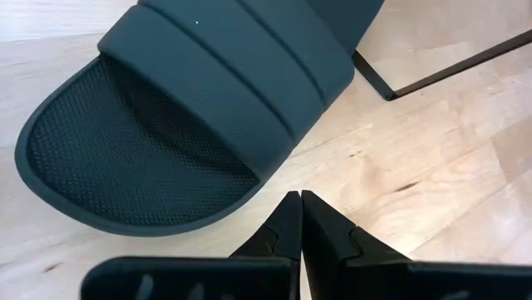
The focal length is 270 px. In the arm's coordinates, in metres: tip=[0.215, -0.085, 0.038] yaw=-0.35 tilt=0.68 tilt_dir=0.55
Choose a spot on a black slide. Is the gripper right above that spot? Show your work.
Black slide: at (191, 108)
Spot straight below the gripper: (245, 199)
Offset right in the picture ≈ -0.041 m
Offset up in the picture ≈ 0.033 m
Picture right, in the arm's axes = (cos(yaw), sin(yaw)) = (cos(-0.35), sin(-0.35)) = (0.939, -0.343)
Picture up, in the arm's axes = (-sin(yaw), cos(yaw)) = (0.343, 0.939)
Move = offset right × picture right + offset up × picture up = -0.041 × (0.939, -0.343) + 0.033 × (0.343, 0.939) = (-0.027, 0.045) m
Goal = tip + move = (0.215, -0.085) + (-0.027, 0.045) = (0.188, -0.040) m
Length of the move = √((-0.027)² + 0.045²) = 0.052 m
Lined up (within 0.02 m)? 0.052 ≥ 0.02, so no
